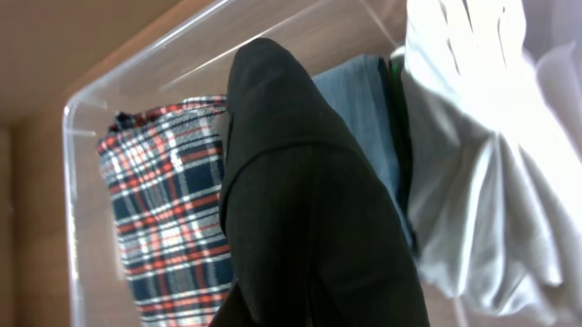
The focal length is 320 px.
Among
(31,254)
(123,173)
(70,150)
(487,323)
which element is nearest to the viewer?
(487,323)

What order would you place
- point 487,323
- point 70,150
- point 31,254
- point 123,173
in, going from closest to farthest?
point 487,323, point 123,173, point 70,150, point 31,254

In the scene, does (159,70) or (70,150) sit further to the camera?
(70,150)

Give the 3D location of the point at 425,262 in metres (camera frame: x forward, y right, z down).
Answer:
(0.174, 0.074, 0.054)

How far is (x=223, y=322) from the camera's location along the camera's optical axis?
0.060m

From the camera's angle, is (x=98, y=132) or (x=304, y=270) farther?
(x=98, y=132)

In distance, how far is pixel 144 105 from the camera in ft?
1.018

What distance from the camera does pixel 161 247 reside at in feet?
0.849

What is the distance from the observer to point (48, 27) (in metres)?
0.438

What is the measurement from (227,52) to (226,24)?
31mm

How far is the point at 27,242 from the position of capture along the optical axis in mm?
621

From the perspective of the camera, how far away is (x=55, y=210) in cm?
57.3

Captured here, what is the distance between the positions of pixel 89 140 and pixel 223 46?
0.176 metres

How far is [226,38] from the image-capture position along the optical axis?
9.17 inches

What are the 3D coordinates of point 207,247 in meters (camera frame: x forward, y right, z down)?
(0.242, -0.064, 0.065)

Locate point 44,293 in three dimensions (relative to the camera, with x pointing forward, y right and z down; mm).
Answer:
(569, -458, 241)

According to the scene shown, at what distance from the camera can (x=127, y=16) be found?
1.462ft

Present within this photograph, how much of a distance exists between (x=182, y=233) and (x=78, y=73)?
48.5cm

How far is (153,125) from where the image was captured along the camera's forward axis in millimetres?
248

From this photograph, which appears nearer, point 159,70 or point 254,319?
point 254,319

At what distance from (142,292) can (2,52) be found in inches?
18.42

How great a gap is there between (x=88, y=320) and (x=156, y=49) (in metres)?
0.241

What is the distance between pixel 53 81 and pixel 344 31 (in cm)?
58.2
